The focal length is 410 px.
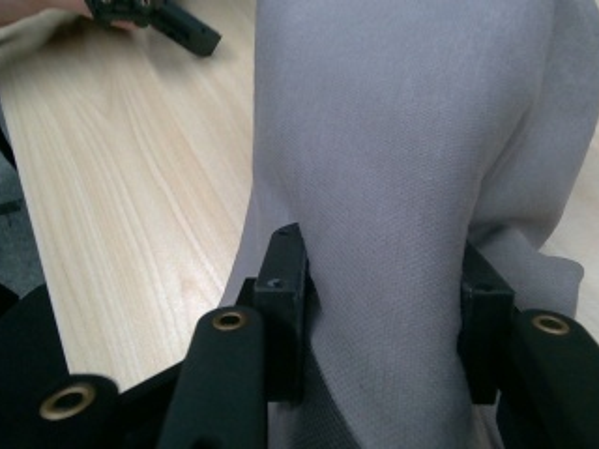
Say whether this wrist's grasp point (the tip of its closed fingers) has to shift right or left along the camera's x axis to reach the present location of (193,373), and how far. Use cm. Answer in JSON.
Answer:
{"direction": "left", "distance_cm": 3.0}

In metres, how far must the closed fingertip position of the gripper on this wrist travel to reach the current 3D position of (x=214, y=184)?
0.15

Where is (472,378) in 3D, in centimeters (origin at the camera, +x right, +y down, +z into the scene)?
(3.2, 2.9, 7.3)

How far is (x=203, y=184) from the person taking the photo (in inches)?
9.47

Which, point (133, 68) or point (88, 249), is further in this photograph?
point (133, 68)

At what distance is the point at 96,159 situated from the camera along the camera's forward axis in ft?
0.88

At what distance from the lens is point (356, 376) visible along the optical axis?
7.3cm

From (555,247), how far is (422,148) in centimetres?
14.3

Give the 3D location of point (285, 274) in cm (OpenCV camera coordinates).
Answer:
(-0.3, 1.0, 7.9)

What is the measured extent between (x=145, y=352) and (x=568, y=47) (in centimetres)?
20.6

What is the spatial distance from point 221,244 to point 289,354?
5.91 inches

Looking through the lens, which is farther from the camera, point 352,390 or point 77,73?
point 77,73

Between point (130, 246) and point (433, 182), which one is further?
point (130, 246)

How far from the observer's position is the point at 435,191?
73mm

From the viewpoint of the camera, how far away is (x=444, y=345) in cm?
7.1

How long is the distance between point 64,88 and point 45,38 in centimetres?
7.2

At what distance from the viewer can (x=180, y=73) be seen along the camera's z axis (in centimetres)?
28.9

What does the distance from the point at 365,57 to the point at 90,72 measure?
0.29m

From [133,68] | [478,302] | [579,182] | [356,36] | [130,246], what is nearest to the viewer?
[478,302]

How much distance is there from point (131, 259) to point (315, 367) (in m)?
0.18

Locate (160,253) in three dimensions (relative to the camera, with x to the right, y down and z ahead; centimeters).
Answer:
(-7.5, 1.6, 22.5)

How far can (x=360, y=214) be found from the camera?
0.08 metres

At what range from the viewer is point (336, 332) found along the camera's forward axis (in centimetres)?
7.7

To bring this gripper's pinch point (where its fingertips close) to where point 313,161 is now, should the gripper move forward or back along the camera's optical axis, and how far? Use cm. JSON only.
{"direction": "back", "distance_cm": 2.5}

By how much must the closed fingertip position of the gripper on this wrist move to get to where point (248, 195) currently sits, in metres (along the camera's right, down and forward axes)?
(-0.044, -0.023, 0.118)

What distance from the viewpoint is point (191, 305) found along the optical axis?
0.679 ft

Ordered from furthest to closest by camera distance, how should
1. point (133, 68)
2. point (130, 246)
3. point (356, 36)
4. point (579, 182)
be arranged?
point (133, 68), point (130, 246), point (579, 182), point (356, 36)
